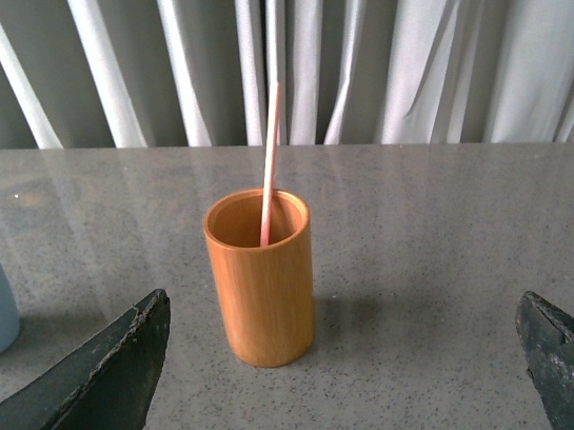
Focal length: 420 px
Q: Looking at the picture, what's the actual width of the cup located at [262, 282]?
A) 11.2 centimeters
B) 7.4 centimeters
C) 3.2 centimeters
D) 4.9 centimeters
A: B
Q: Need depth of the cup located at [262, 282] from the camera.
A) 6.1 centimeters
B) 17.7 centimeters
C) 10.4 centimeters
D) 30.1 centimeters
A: D
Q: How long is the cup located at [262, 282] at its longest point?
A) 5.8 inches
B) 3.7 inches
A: A
